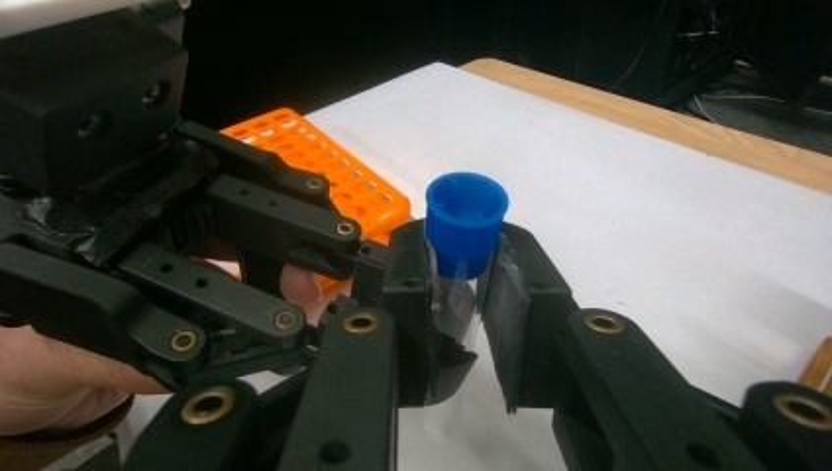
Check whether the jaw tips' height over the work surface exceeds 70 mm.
yes

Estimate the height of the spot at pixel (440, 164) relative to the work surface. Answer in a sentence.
It's 0 mm up.

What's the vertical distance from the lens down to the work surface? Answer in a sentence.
The camera is at 233 mm.

